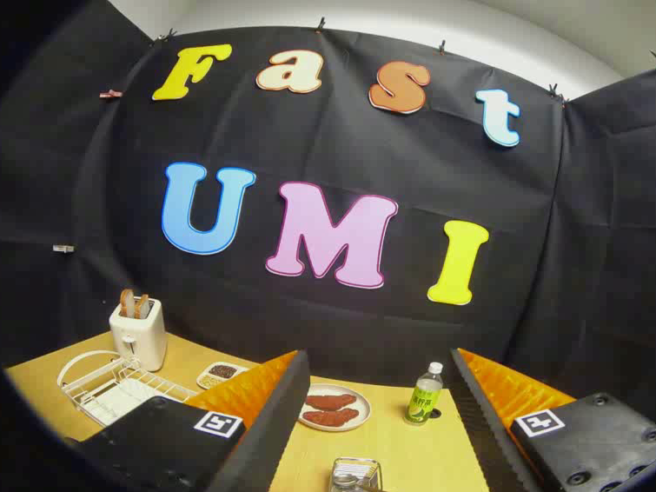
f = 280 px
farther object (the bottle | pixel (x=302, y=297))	pixel (x=302, y=297)
